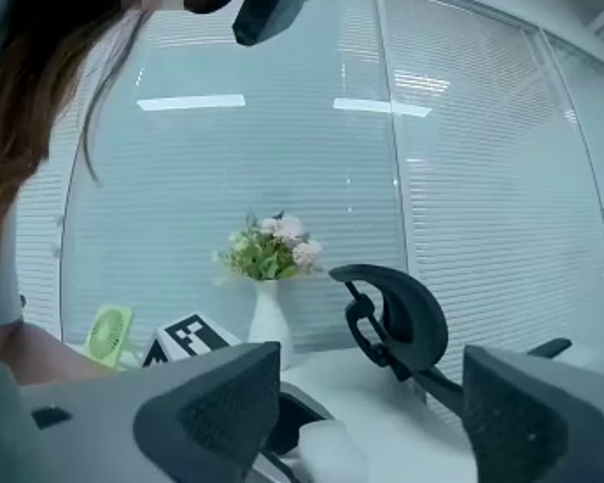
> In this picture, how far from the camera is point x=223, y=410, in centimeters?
7.3 cm
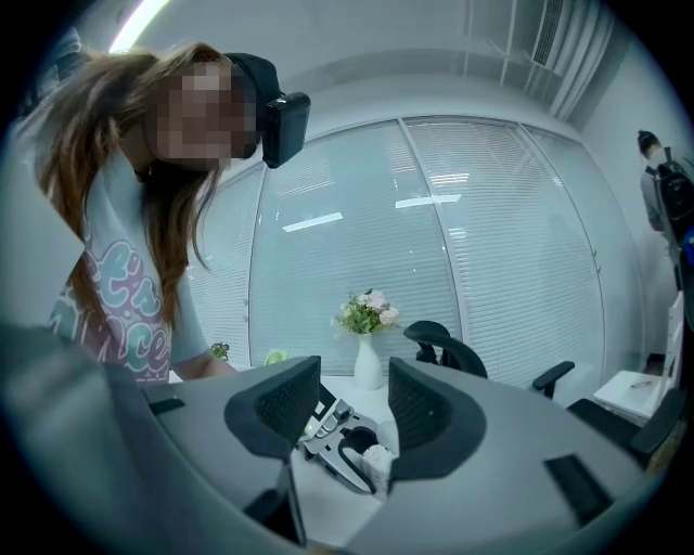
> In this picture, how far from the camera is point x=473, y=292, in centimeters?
59.9 cm
